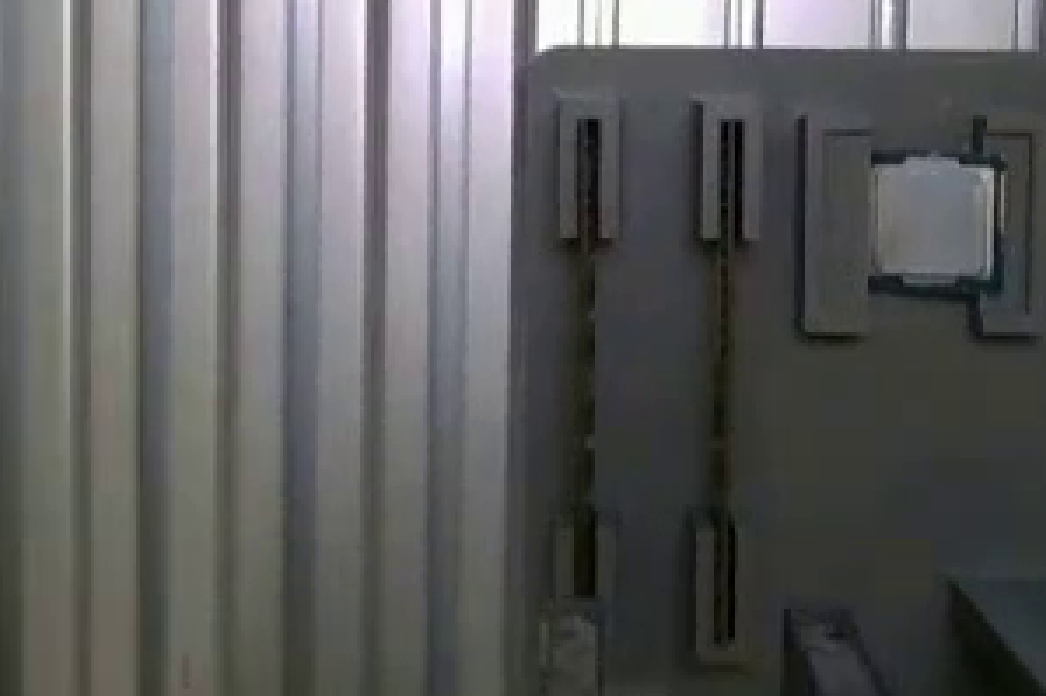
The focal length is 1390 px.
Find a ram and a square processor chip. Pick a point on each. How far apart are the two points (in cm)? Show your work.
Ram: at (718, 382), depth: about 36.9 cm
Square processor chip: at (928, 215), depth: about 36.2 cm
Gap in the image plane: about 7.0 cm
Depth gap = 36.9 - 36.2 = 0.7 cm
Distance = sqrt(gap in the image plane^2 + depth gap^2) = sqrt(7.0^2 + 0.7^2) = 7.0 cm
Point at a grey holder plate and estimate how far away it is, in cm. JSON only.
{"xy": [879, 519], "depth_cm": 37.4}
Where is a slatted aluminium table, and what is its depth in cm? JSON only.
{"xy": [180, 243], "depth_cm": 37.3}
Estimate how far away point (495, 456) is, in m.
0.378
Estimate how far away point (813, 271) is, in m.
0.362
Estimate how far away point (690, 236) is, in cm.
36.6
